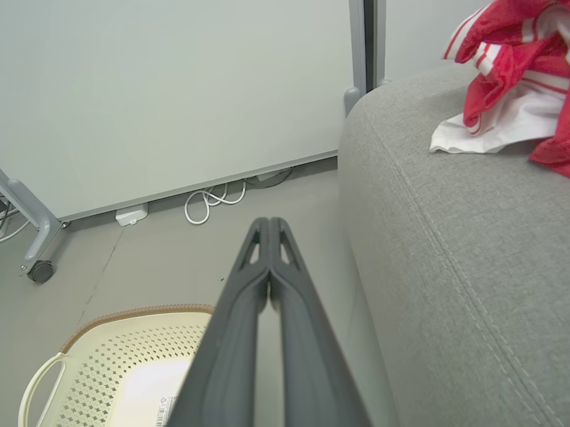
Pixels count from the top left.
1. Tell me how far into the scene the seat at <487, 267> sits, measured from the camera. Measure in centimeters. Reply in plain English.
The range from the camera to the seat at <487, 267> is 19.4 centimeters.
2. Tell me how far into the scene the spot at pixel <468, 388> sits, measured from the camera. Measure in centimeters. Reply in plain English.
The range from the camera to the spot at pixel <468, 388> is 17.6 centimeters.
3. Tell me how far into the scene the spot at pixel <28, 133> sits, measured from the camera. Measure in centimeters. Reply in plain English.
The range from the camera to the spot at pixel <28, 133> is 66.9 centimeters.
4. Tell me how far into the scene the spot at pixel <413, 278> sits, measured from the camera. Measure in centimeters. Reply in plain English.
The range from the camera to the spot at pixel <413, 278> is 24.0 centimeters.
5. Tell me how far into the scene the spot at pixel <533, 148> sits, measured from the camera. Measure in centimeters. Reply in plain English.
The range from the camera to the spot at pixel <533, 148> is 23.9 centimeters.
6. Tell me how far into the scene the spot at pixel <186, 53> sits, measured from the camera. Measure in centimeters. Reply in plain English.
The range from the camera to the spot at pixel <186, 53> is 60.0 centimeters.
